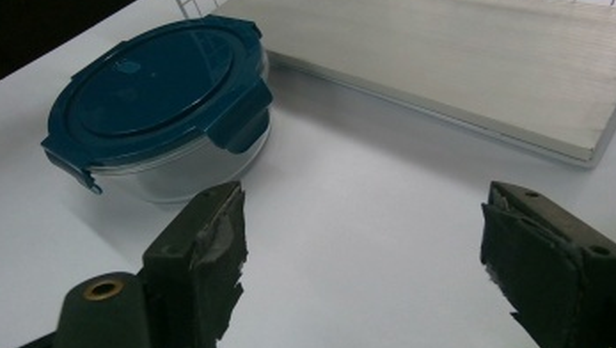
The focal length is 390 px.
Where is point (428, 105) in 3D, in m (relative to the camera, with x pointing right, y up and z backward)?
(0.085, 0.048, -0.268)

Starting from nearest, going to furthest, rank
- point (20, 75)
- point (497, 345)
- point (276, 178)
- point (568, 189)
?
point (497, 345) → point (568, 189) → point (276, 178) → point (20, 75)

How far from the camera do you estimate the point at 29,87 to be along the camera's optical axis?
17.72 inches

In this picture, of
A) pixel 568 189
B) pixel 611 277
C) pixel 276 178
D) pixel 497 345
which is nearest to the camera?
pixel 611 277

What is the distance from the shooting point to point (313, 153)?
0.920 ft

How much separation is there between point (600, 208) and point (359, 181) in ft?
0.452

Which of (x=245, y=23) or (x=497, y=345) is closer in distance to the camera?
(x=497, y=345)

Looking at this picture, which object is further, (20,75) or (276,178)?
(20,75)

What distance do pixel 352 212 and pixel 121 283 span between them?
0.180m

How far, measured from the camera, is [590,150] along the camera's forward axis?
0.208m

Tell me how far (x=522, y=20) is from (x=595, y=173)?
14.8 centimetres

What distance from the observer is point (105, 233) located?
0.279m

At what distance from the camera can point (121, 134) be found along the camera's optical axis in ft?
0.750

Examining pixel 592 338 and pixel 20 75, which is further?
pixel 20 75

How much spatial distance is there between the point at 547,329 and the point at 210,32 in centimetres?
27.6

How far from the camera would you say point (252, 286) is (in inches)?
8.79

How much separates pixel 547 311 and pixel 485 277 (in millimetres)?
130

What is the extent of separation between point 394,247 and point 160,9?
1.488ft

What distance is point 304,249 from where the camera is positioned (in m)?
0.231

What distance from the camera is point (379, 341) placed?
186 mm

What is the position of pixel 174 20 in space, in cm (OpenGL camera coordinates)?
(-16.0, 18.5, -48.0)

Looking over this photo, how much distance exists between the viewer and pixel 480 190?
22.6cm

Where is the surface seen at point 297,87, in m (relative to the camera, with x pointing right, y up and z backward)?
(-0.009, 0.074, -0.335)
